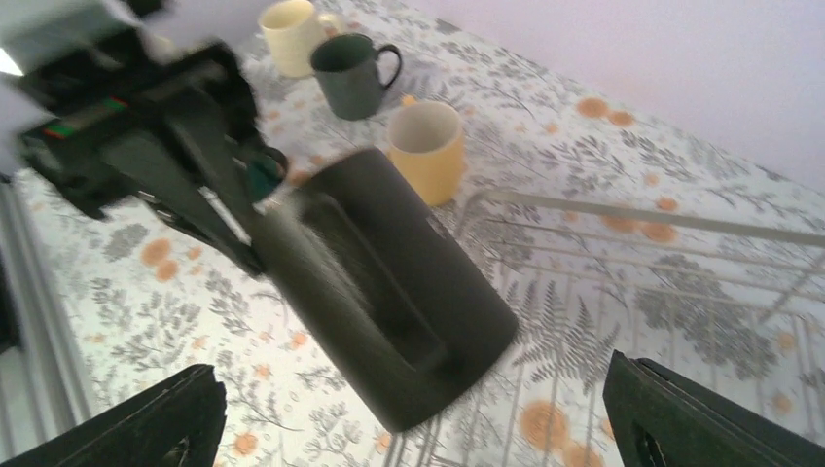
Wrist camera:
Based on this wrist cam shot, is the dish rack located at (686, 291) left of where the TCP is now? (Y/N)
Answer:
N
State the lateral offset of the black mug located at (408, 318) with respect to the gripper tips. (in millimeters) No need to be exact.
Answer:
left by 6 millimetres
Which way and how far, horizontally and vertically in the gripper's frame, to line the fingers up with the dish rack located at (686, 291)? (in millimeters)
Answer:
right by 256 millimetres / down by 149 millimetres
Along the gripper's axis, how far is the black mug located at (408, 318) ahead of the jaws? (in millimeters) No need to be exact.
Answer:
56 millimetres
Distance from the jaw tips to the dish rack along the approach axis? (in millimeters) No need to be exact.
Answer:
278 millimetres
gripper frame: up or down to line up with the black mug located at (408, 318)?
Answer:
down
